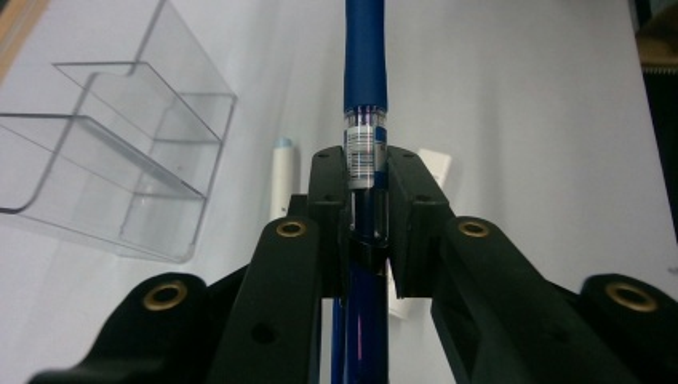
[request] I need the depth offset of the blue pen at column 365, row 72 relative to the point at column 298, row 218, please. Answer in centimetres.
[reply] 2.6
[request] what is distance between the point at column 203, row 109 and the blue pen at column 365, row 72
Answer in centimetres.
[reply] 14.8
[request] What's the camera depth reading for the point at column 576, row 146? Answer in centimetres.
[reply] 19.6
[request] The point at column 111, row 133 — depth? Answer in centimetres.
[reply] 15.2
[request] Is the separation between the point at column 203, row 109 and the camera under 40 centimetres? (Y/N)
[reply] Y.
